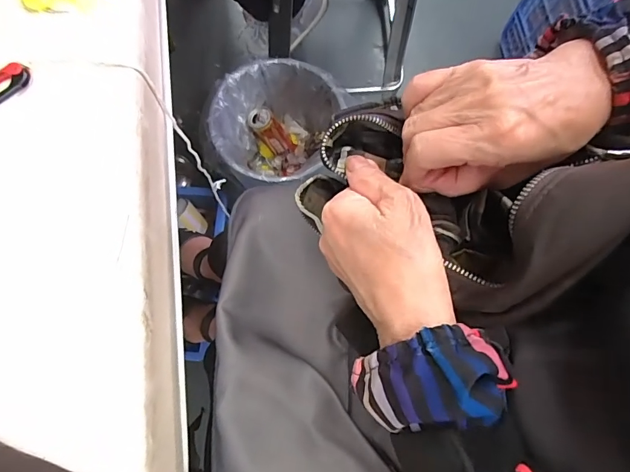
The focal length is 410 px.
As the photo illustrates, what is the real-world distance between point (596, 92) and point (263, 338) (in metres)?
0.31

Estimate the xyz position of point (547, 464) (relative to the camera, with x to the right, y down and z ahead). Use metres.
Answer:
(0.159, 0.158, 0.291)

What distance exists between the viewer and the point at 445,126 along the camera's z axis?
0.22 metres

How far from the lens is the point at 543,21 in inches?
36.95

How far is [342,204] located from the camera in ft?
0.76

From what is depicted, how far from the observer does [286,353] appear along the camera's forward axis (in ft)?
1.28

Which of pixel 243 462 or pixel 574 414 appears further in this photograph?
pixel 243 462

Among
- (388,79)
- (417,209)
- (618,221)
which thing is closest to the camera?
(618,221)

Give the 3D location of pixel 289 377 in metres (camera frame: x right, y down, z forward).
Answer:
(-0.024, 0.131, 0.377)

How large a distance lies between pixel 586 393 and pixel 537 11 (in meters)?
0.95

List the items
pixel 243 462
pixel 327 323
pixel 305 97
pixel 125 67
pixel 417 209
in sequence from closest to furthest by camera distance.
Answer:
1. pixel 417 209
2. pixel 125 67
3. pixel 243 462
4. pixel 327 323
5. pixel 305 97

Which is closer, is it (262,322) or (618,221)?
(618,221)

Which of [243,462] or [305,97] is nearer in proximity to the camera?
[243,462]

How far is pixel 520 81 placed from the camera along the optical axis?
0.710 feet

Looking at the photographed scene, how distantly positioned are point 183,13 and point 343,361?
1.03 m

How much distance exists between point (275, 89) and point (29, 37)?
586mm

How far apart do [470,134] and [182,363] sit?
28.3cm

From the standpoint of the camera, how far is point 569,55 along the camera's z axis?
23.5 cm

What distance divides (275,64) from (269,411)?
632mm

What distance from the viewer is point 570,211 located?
188 millimetres

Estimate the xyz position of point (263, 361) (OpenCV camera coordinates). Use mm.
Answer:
(-48, 115, 372)

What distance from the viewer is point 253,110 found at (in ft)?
2.72

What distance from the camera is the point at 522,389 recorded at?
0.981ft
